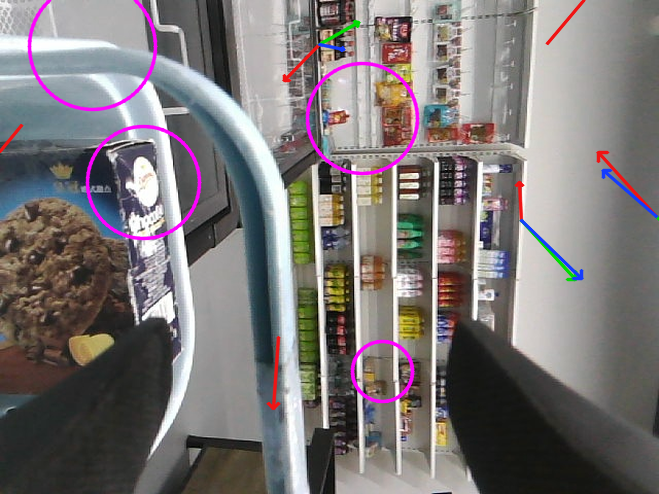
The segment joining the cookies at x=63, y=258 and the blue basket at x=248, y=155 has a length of 16.7 centimetres.
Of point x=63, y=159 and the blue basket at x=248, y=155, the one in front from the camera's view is the blue basket at x=248, y=155.
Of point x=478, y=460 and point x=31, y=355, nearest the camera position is point x=478, y=460.
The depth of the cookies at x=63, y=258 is 24.2 centimetres.
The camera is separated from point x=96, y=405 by 7.7 centimetres.
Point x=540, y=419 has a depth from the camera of 7.8 centimetres.
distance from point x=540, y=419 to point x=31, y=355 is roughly 24.9 centimetres
